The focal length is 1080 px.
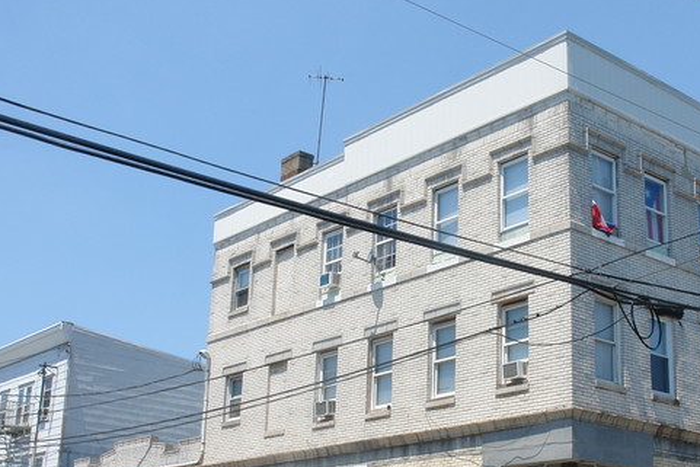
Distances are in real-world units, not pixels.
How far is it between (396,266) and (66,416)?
17672 millimetres

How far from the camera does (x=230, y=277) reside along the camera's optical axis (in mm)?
31400

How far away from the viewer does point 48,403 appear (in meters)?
39.2

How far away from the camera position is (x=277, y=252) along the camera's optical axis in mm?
29798

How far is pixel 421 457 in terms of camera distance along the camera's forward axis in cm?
2306

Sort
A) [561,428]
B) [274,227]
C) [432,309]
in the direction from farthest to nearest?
[274,227]
[432,309]
[561,428]

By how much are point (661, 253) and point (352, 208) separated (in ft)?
24.1

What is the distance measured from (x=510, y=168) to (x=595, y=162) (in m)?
1.88

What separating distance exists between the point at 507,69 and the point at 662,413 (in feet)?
26.9

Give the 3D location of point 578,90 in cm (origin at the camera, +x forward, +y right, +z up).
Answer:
(2246, 476, 298)

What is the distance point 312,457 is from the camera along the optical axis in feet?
86.3

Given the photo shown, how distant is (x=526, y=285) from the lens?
21918 millimetres

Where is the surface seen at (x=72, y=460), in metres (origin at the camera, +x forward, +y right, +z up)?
(37.99, -9.53, -7.84)

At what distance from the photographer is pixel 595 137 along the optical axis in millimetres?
22533

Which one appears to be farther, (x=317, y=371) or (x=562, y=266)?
(x=317, y=371)

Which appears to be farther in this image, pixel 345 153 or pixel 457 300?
pixel 345 153

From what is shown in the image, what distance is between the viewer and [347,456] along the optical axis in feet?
82.8

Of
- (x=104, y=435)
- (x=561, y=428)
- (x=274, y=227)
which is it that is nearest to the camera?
(x=561, y=428)

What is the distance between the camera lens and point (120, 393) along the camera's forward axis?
39.9 meters

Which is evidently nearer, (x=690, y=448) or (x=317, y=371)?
(x=690, y=448)

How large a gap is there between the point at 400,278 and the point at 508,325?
362cm

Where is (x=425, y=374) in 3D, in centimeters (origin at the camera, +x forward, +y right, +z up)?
(2367, 167, -310)

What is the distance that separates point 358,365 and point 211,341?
696 cm
